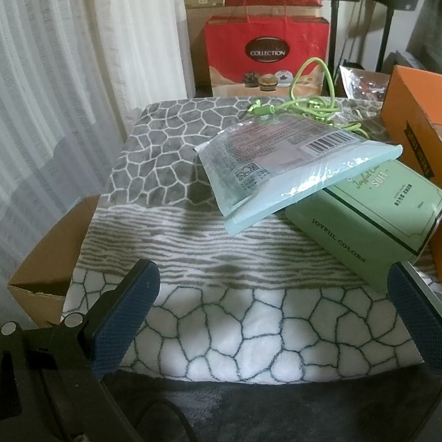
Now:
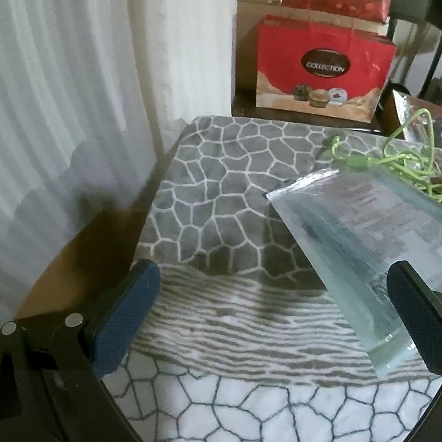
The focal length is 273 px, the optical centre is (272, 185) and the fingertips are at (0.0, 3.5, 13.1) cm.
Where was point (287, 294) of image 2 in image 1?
[205, 215]
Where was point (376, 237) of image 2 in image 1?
[254, 149]
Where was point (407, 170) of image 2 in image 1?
[307, 109]
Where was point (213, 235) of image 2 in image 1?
[153, 181]
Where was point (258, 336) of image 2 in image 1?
[180, 248]
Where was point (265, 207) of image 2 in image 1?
[194, 157]
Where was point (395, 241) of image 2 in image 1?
[268, 148]
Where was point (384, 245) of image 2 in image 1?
[258, 151]
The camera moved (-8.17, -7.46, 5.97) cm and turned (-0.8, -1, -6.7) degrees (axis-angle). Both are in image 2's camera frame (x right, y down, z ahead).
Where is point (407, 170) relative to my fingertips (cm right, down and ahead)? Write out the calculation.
Same point in image 1: (307, 109)
Lens distortion: too large to triangulate
Depth: about 28.0 cm
Right of the camera: about 15.2 cm
Down from the camera: about -1.7 cm
From the fingertips = (right, down, depth) - fingertips = (15.2, -1.7, 28.0) - (0.0, 3.5, 13.1) = (15.2, -5.2, 14.9) cm
Would closing now pinch that exact spot? no
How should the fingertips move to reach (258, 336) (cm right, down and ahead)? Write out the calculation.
Same point in image 1: (180, 248)
Lens distortion: too large to triangulate
Depth: about 19.6 cm
Right of the camera: about -1.2 cm
Down from the camera: about 12.2 cm
From the fingertips = (right, down, depth) - fingertips = (-1.2, 12.2, 19.6) - (0.0, 3.5, 13.1) = (-1.2, 8.7, 6.5) cm
Would closing now pinch that exact spot? no
